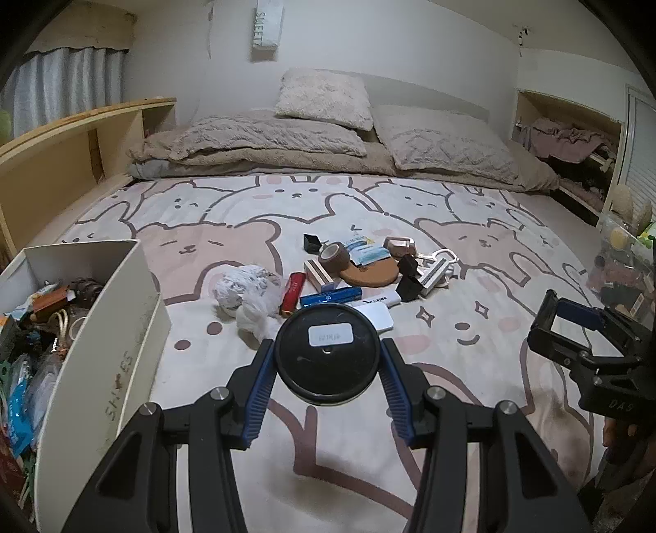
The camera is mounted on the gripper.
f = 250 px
What's the depth to the round black lid, in cm?
Answer: 10.9 centimeters.
In this picture, how far from the camera is the cartoon-bear-print bed sheet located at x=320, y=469, in cm?
Answer: 16.0 centimeters.
Width of the round black lid please. Measure in cm.
Answer: 4.6 centimeters.
How far is the round black lid located at x=326, y=348 away from the cartoon-bear-print bed sheet located at x=320, y=469, in cm?
Answer: 13.0 centimeters.
